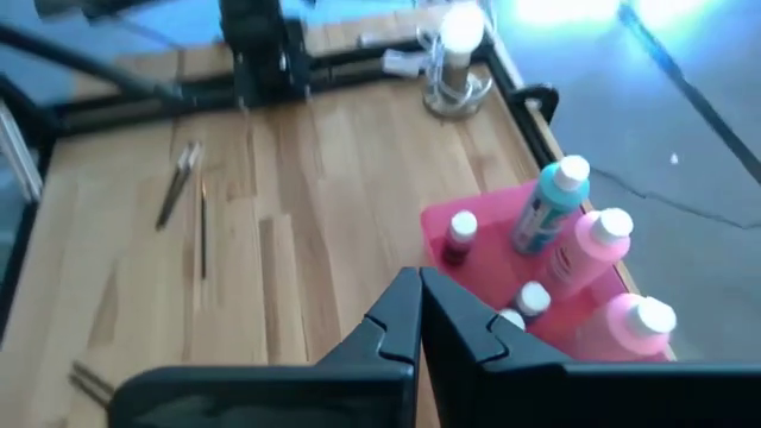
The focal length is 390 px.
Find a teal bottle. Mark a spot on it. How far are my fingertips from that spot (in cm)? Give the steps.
Where the fingertips would meet: pixel (425, 279), depth ≈ 10.9 cm
Teal bottle: pixel (561, 190), depth ≈ 37.3 cm
Forward = object depth - fingertip depth = 37.3 - 10.9 = 26.4 cm
Right of the fingertips ≈ 15.8 cm
Down from the fingertips ≈ -4.1 cm
Distance = √(forward² + right² + down²) = √(26.4² + 15.8² + (-4.1)²) = 31.0 cm
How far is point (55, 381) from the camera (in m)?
0.435
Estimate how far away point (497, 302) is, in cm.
46.3
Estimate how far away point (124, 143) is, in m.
0.605
